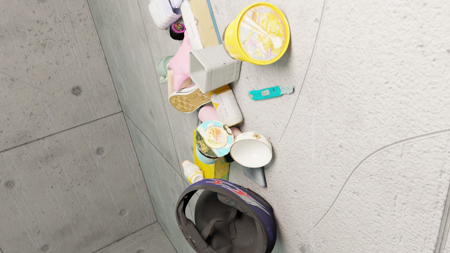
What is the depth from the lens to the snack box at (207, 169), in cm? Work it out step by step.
Opposite edges: (195, 128), (227, 180)
Actual size across the line of sight ~ 22.8 cm
Size in pixels = sqrt((227 - 195)**2 + (180 - 128)**2) = 61 px
Focal length ~ 320 px
Depth = focal length * actual size / size in pixels = 320 * 22.8 / 61 = 119.6 cm
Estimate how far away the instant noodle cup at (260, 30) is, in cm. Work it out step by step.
Opposite edges: (222, 34), (290, 34)
Actual size across the line of sight ~ 14.1 cm
Size in pixels = 290 - 222 = 68 px
Depth = focal length * actual size / size in pixels = 320 * 14.1 / 68 = 66.4 cm
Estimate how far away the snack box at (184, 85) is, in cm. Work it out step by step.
Opposite edges: (169, 69), (169, 96)
Actual size across the line of sight ~ 10.1 cm
Size in pixels = 96 - 69 = 27 px
Depth = focal length * actual size / size in pixels = 320 * 10.1 / 27 = 119.7 cm
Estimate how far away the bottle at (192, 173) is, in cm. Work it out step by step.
Opposite edges: (184, 160), (198, 181)
Actual size across the line of sight ~ 9.8 cm
Size in pixels = sqrt((198 - 184)**2 + (181 - 160)**2) = 25 px
Depth = focal length * actual size / size in pixels = 320 * 9.8 / 25 = 125.4 cm
